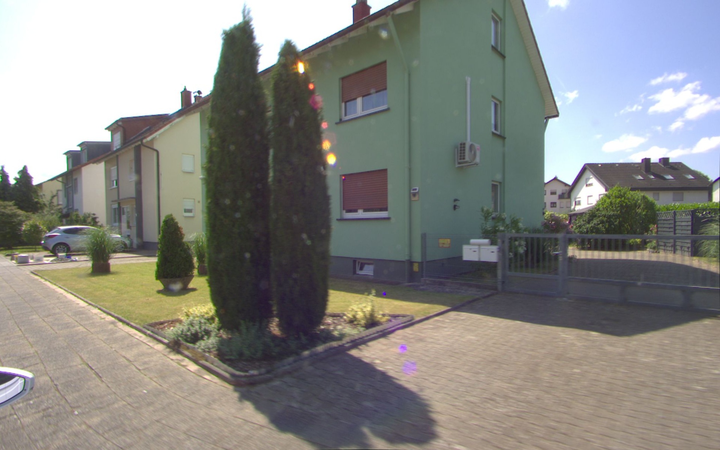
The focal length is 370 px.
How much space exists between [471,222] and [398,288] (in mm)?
3779

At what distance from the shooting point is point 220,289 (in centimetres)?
429

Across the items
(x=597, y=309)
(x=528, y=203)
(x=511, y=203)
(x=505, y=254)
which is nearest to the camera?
(x=597, y=309)

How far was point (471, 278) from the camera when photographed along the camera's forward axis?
980 cm

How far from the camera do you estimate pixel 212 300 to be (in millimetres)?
7050

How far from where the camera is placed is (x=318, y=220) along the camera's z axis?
164 inches

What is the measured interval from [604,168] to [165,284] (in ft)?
218

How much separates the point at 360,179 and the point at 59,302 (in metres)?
7.26

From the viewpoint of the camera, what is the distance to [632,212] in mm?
20262

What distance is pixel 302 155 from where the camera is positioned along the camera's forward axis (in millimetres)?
4125

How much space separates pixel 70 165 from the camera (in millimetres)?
39095

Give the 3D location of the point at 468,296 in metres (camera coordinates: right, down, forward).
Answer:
(2.16, 1.23, 7.36)

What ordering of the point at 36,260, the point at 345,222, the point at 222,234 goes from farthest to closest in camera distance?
the point at 36,260
the point at 345,222
the point at 222,234

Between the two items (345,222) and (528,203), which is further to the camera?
(528,203)

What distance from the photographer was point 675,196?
5354 centimetres

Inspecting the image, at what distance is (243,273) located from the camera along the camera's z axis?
421 cm

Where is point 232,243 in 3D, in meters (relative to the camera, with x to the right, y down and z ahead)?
(-1.44, 0.12, 4.17)

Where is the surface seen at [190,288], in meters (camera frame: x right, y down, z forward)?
(-4.00, 1.28, 8.68)

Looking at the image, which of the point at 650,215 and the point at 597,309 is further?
the point at 650,215

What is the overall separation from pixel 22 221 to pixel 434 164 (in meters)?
29.6

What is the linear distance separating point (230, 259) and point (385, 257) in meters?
5.99

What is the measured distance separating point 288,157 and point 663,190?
216 feet

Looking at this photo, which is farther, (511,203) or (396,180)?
(511,203)
